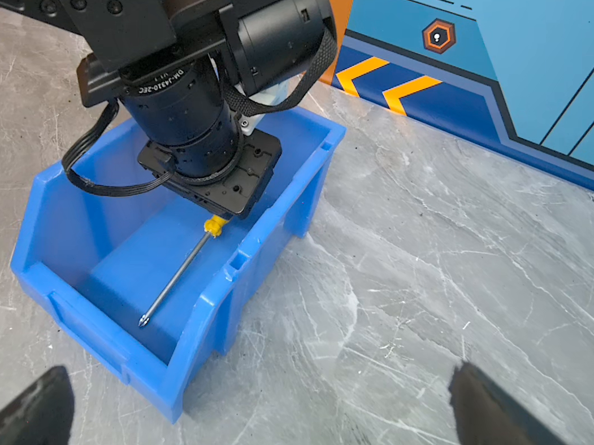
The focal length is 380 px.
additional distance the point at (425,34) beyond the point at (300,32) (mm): 350
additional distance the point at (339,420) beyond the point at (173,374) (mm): 75
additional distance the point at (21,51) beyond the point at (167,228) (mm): 151
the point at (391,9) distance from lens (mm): 538
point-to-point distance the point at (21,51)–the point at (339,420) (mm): 632
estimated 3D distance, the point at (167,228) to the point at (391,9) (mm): 435
